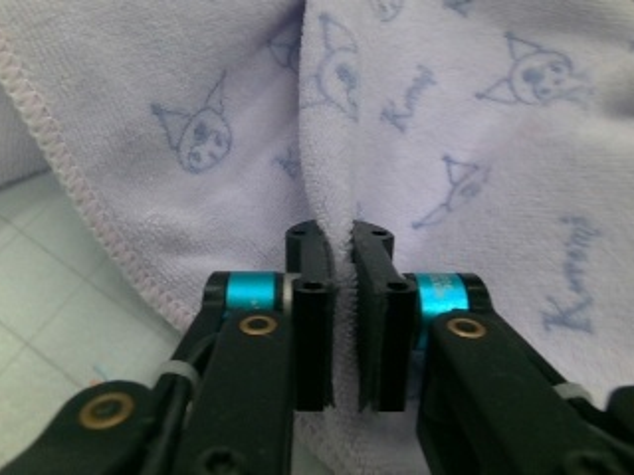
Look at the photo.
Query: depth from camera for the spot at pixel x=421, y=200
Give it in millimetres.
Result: 126 mm
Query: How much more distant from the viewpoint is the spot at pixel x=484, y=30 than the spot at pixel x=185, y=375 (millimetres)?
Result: 101 mm
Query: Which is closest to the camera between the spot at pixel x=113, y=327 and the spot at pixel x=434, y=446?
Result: The spot at pixel x=434, y=446
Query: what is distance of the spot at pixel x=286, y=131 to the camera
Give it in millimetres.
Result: 124 mm
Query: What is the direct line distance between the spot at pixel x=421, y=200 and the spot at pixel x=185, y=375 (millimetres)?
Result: 86 mm
